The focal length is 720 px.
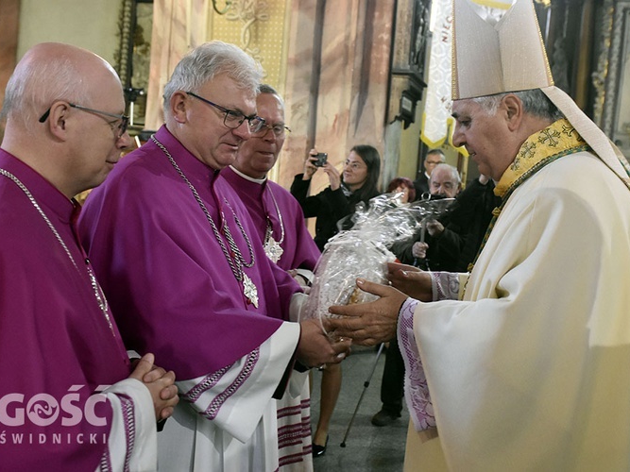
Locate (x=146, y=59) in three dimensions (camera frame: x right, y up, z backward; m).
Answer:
(-2.15, 2.26, -9.17)

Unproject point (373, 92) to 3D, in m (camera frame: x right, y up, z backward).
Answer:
(0.62, 1.51, -7.55)

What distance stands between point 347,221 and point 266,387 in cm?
91

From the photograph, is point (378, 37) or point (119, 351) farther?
point (378, 37)

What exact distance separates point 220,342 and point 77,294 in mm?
498

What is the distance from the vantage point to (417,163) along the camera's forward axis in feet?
40.5

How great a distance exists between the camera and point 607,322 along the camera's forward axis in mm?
1855

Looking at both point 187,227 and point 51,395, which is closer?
point 51,395

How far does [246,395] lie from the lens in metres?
2.05

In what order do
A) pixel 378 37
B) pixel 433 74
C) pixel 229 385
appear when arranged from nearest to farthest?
pixel 229 385
pixel 378 37
pixel 433 74

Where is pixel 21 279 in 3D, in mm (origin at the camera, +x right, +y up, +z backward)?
(-590, -88, -1437)

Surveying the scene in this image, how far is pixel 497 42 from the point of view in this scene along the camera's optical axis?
2.34 meters

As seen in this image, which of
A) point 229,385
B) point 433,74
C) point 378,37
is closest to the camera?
point 229,385

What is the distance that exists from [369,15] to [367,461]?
15.9 feet

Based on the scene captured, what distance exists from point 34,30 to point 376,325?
327 inches

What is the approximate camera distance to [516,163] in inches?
84.6

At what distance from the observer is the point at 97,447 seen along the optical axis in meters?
1.50

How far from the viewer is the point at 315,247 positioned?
388 centimetres

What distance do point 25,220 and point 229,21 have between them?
6132 millimetres

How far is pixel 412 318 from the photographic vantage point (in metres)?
2.20

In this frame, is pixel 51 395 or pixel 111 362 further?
pixel 111 362

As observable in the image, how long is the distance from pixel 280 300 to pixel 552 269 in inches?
42.4

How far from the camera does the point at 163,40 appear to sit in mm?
6724
